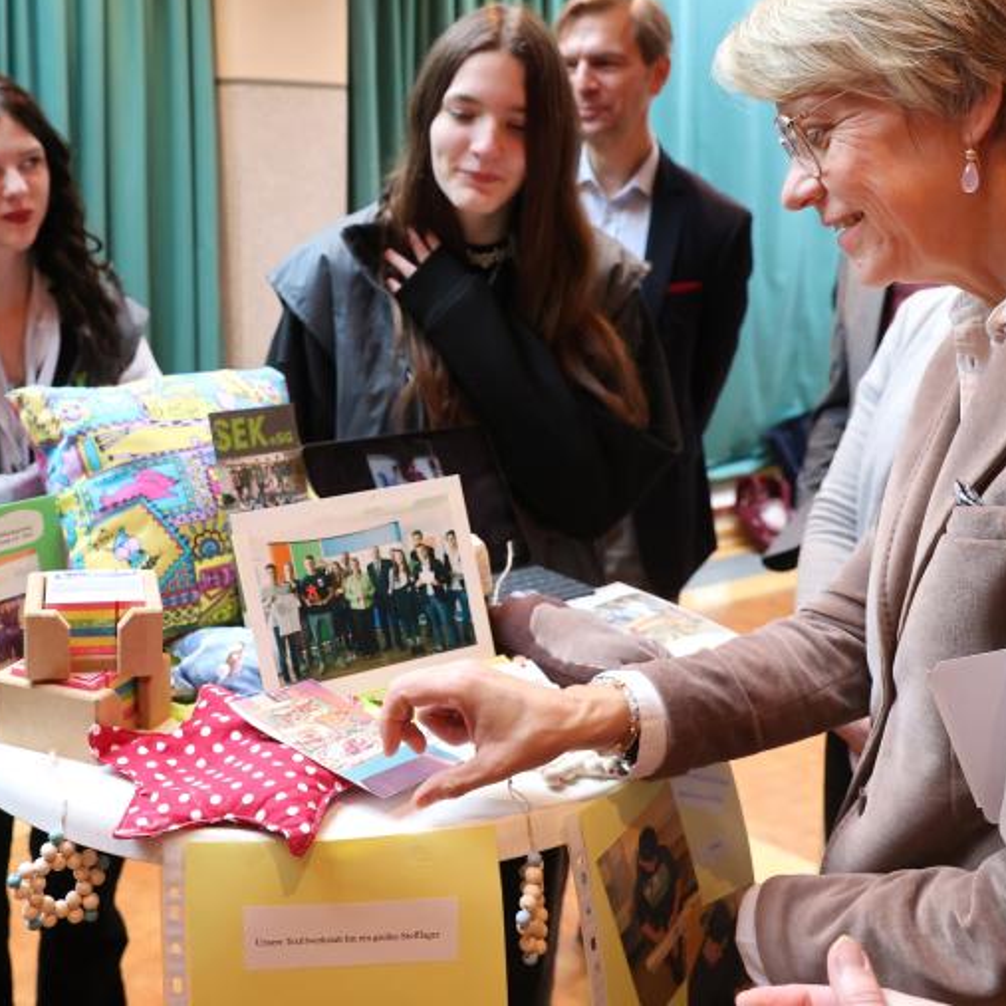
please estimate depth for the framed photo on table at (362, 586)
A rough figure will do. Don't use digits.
Six feet.
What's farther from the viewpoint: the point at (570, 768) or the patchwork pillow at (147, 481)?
The patchwork pillow at (147, 481).
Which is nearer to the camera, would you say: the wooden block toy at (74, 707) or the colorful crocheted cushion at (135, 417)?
The wooden block toy.
